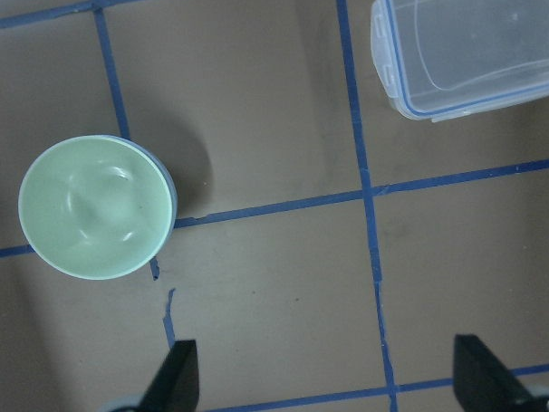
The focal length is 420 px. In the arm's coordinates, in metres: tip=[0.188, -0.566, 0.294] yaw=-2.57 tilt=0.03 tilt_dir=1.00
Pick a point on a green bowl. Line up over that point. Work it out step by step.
Green bowl: pixel (97, 199)
Where the gripper would land: (311, 213)
Offset right in the image ≈ -0.228 m
Offset up in the image ≈ 0.022 m
Image right, in the arm's axes = (cos(yaw), sin(yaw)) = (cos(-2.57), sin(-2.57)) = (-0.841, -0.541)
Image up, in the arm's axes = (-sin(yaw), cos(yaw)) = (0.541, -0.841)
Move = offset right × image right + offset up × image up = -0.228 × (-0.841, -0.541) + 0.022 × (0.541, -0.841) = (0.204, 0.105) m
New position = tip + move = (0.188, -0.566) + (0.204, 0.105) = (0.392, -0.461) m
Length of the move = √(0.204² + 0.105²) = 0.229 m
Lined up before moving (within 0.02 m)? 0.229 ≥ 0.02, so no
